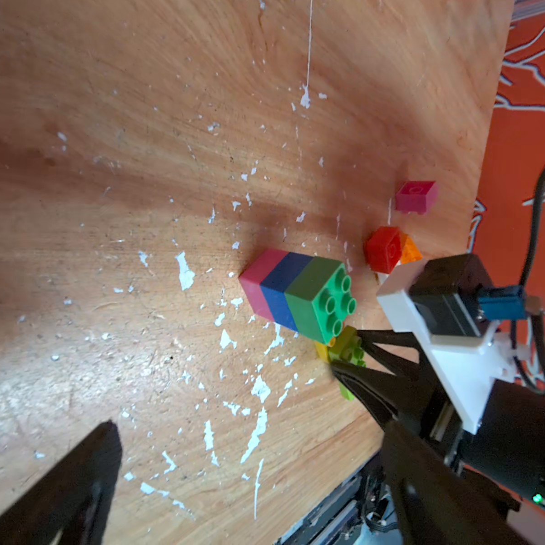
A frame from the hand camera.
<question>How far away along the pointing direction is the red brick located at column 383, row 249 from the gripper fingertips? I need it in meters. No need to be exact. Answer in a sentence.</question>
<answer>Measured along the approach axis, the fingertips are short of the red brick located at column 383, row 249 by 0.20 m.</answer>
<question>Does the end effector need a leftward or rightward shift to align with the red brick located at column 383, row 249? Answer in a sentence.</question>
<answer>In this image, the red brick located at column 383, row 249 sits on the gripper's right.</answer>
